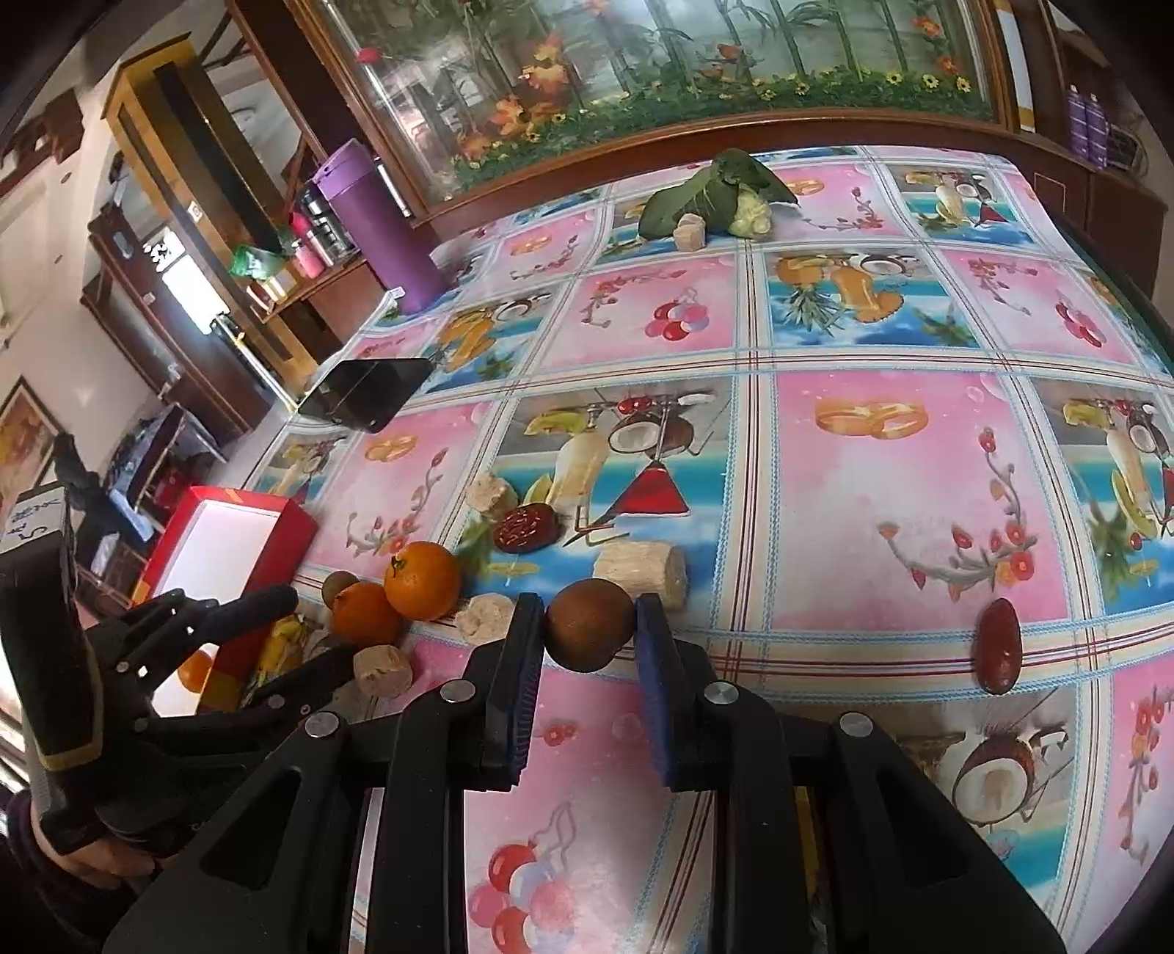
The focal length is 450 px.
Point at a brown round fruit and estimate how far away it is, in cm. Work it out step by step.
Position in the image: (593, 614)
Endpoints: (554, 659), (619, 587)
Size in the image = √((619 - 554)² + (659 - 587)²) = 97 px
Actual size ≈ 2.6 cm
Distance = focal length × actual size / size in the image = 450 × 2.6 / 97 = 12.1 cm
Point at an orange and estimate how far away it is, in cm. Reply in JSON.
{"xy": [422, 581], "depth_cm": 17.4}
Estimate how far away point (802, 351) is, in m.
0.21
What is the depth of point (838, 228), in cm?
27.7
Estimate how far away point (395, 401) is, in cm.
32.3
